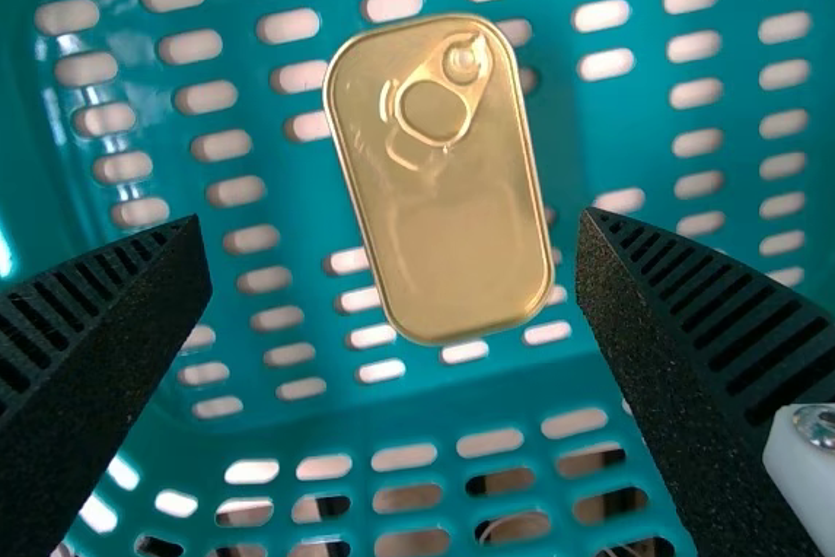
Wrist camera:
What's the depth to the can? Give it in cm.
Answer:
16.7 cm
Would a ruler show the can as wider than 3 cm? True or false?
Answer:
True
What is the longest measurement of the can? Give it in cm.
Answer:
9.7 cm
